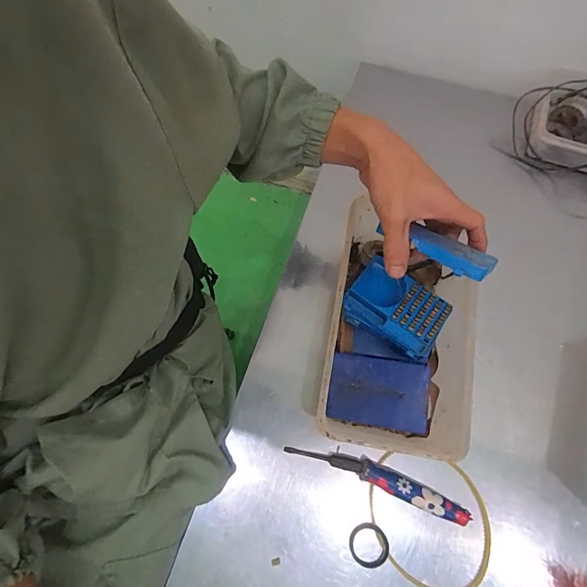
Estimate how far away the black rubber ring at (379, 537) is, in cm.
42.2
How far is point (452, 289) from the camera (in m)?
0.397
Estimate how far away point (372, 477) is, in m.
0.424
